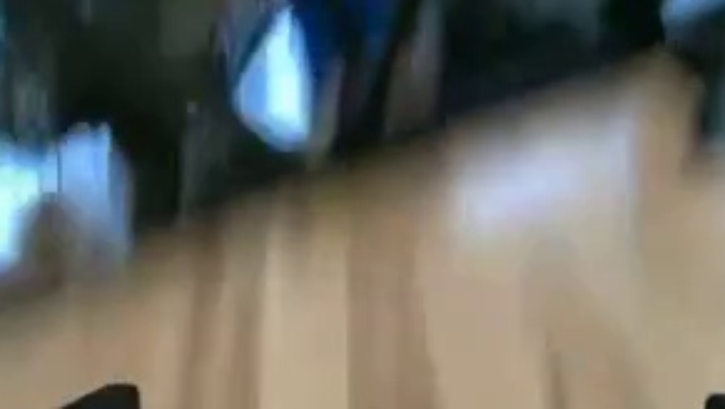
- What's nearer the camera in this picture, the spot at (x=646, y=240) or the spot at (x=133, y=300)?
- The spot at (x=646, y=240).
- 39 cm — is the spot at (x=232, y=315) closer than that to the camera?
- No.
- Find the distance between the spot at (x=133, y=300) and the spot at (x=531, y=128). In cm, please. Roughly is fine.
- 31 cm.
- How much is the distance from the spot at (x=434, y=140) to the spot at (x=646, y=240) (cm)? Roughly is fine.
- 21 cm.
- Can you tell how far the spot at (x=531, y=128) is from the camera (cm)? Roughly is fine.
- 58 cm.
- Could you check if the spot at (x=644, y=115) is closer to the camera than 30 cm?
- No.
